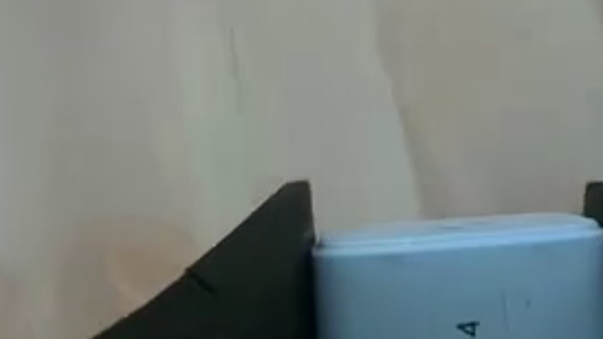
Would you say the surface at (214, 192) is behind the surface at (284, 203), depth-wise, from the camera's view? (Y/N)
Y
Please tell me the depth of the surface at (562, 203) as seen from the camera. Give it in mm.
136mm
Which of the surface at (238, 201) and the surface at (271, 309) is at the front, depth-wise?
the surface at (271, 309)
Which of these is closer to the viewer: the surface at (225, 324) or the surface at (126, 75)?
the surface at (225, 324)
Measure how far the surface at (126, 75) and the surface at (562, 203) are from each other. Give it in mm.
93mm
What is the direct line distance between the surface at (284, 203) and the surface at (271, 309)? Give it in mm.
27mm
